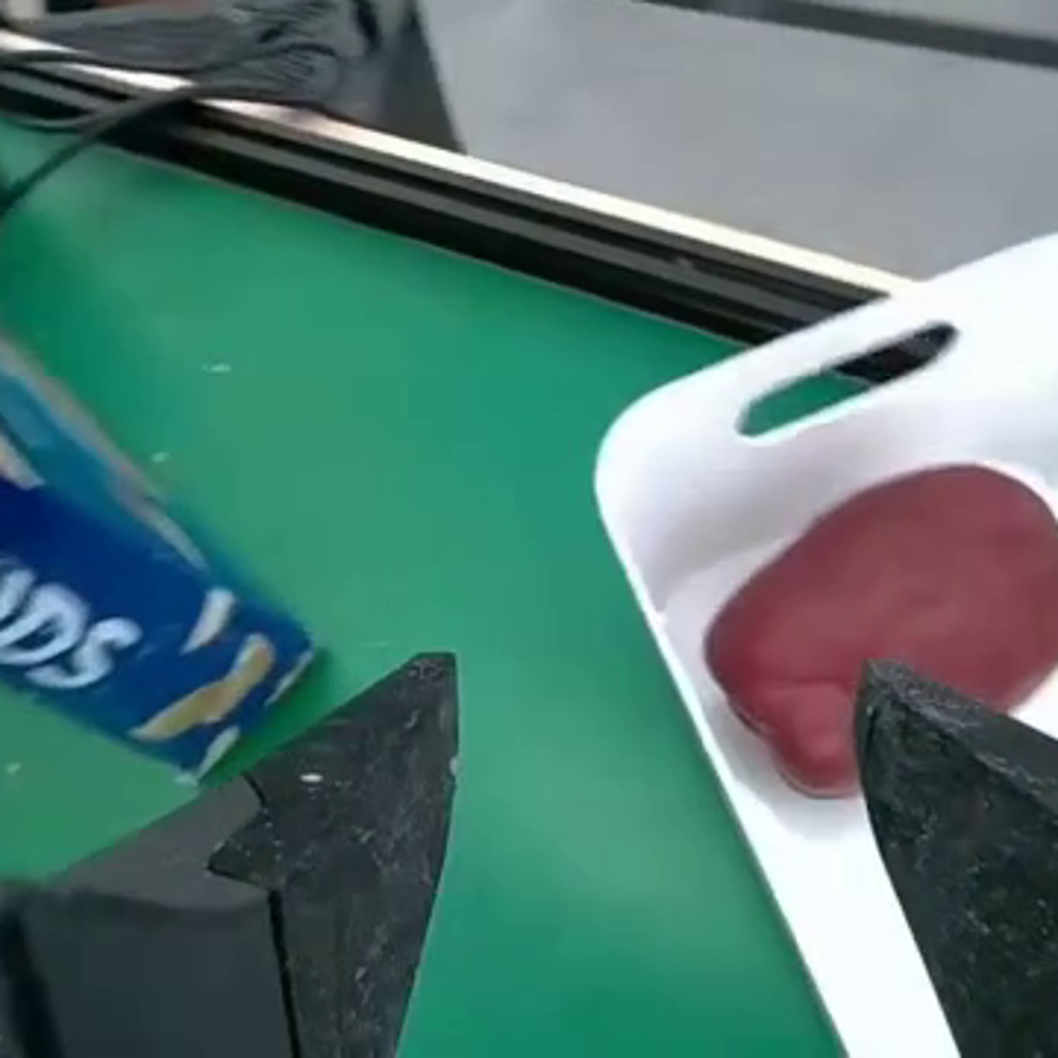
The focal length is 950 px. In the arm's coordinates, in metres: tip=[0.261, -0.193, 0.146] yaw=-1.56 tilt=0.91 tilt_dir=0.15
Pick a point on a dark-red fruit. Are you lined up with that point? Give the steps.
Dark-red fruit: at (909, 612)
Spot straight below the gripper: (727, 914)
Offset right in the image ≈ 0.048 m
Offset up in the image ≈ 0.055 m
Image right, in the arm's axes = (cos(yaw), sin(yaw)) = (cos(-1.56), sin(-1.56)) = (0.011, -1.000)
Image up, in the arm's axes = (-sin(yaw), cos(yaw)) = (1.000, 0.011)
Move = offset right × image right + offset up × image up = 0.048 × (0.011, -1.000) + 0.055 × (1.000, 0.011) = (0.056, -0.047) m
Target = tip + move = (0.261, -0.193) + (0.056, -0.047) = (0.317, -0.240) m
Length of the move = √(0.056² + (-0.047)²) = 0.073 m
Lined up (within 0.02 m)? 0.073 ≥ 0.02, so no
